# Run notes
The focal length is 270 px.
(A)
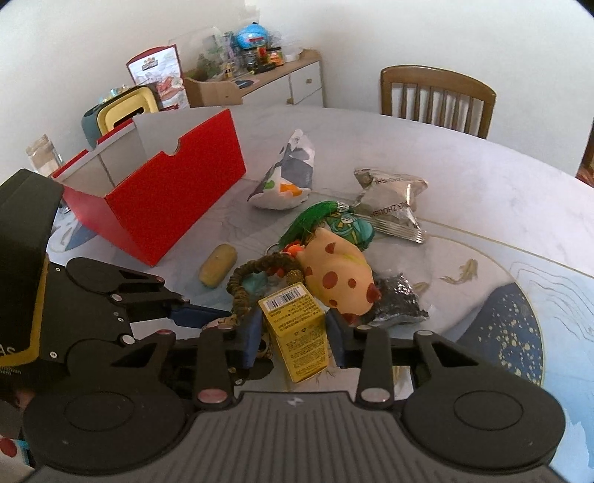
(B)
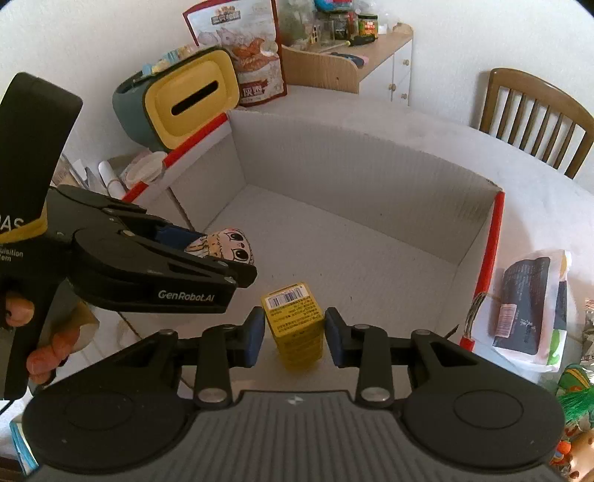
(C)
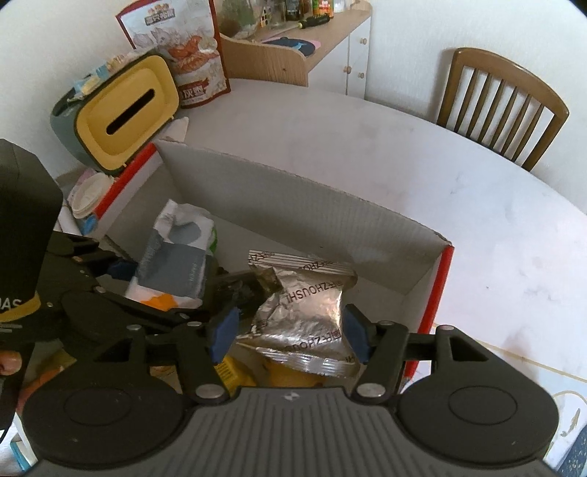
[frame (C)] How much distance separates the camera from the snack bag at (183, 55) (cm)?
34.4 centimetres.

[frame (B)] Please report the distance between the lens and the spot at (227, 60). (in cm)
38.0 centimetres.

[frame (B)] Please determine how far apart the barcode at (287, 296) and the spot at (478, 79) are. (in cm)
108.8 centimetres.

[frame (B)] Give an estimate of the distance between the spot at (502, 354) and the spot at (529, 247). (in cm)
14.6 centimetres.

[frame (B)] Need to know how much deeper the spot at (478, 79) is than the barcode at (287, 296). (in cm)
57.4 centimetres.

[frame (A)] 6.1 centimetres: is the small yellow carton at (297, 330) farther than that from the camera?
Yes.

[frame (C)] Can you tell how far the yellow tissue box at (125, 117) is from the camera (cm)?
31.7 centimetres.

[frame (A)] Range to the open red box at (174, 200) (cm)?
30.3 centimetres.

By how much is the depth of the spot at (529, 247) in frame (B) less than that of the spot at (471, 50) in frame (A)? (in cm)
44.0 centimetres.

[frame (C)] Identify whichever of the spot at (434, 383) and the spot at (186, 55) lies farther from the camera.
The spot at (186, 55).

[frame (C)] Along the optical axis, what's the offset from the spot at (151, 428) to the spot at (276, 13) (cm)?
52.4 centimetres.

